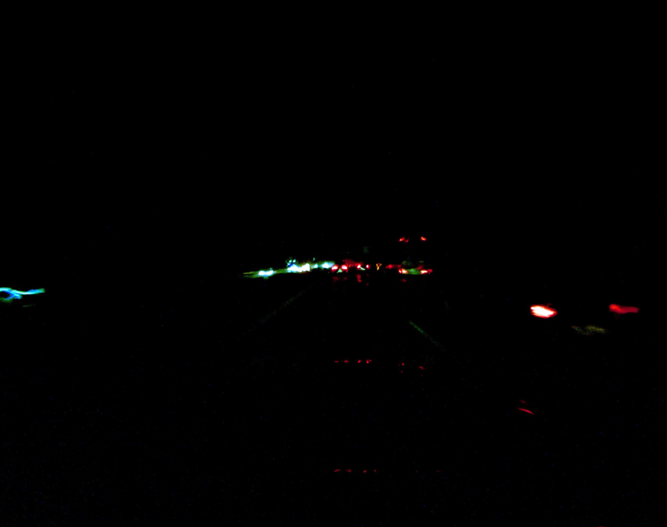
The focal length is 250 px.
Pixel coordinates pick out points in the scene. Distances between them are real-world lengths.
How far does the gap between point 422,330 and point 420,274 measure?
20.3m

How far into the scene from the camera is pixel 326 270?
29914mm

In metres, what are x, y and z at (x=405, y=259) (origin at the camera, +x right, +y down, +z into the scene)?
(6.75, -0.26, 24.97)

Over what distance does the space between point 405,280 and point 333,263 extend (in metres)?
9.17

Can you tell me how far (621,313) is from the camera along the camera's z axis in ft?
9.38

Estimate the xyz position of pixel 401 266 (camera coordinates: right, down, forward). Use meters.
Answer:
(6.37, 0.44, 25.19)

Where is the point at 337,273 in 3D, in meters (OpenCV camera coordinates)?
(-0.04, 1.40, 29.92)

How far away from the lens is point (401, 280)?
82.1ft

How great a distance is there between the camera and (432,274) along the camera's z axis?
81.1 ft

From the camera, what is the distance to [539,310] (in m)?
3.64

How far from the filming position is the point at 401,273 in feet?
82.3

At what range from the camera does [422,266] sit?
25.0 m

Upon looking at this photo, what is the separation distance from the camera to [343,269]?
29848mm

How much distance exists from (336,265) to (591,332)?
27.3 m

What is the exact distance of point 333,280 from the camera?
1174 inches
